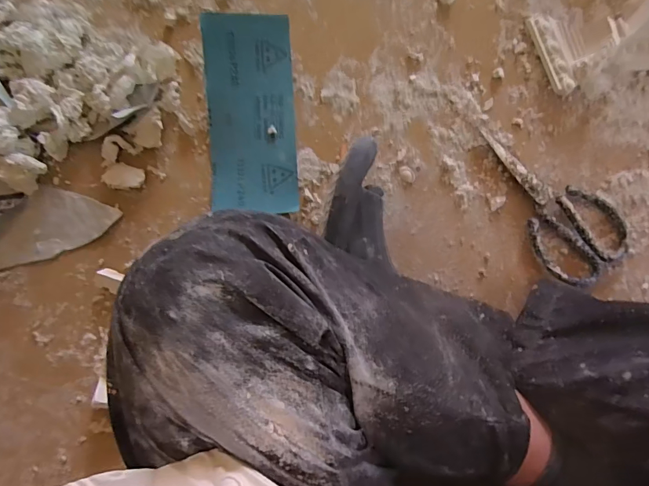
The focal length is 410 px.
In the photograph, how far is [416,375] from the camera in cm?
27.1

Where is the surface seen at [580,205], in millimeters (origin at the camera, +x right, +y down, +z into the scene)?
(292, -42, 470)

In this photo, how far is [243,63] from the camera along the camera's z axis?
48.8 centimetres

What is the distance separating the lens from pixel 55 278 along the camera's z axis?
0.486 m

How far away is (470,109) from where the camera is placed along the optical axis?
0.482 meters

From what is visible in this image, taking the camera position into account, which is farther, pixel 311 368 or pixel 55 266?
pixel 55 266

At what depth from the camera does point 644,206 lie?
469mm

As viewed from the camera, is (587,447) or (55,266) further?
(55,266)

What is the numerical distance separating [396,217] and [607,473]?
307mm

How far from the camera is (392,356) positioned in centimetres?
26.2

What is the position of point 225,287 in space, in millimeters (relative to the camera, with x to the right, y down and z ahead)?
(-53, 24, 221)

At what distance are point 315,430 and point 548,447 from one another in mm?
250

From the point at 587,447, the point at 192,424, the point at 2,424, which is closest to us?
the point at 192,424

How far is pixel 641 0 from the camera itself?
1.569 feet

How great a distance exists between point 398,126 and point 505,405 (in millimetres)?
315

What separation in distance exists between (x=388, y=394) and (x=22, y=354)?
0.451 metres

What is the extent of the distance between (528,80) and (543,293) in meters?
0.252

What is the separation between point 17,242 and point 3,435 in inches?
8.78

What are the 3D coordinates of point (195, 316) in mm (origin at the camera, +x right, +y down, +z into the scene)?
(-68, 39, 216)

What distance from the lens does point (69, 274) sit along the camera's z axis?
0.487 m

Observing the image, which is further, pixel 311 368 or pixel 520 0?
pixel 520 0

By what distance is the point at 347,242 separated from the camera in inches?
14.57

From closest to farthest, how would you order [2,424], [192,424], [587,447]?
1. [192,424]
2. [587,447]
3. [2,424]
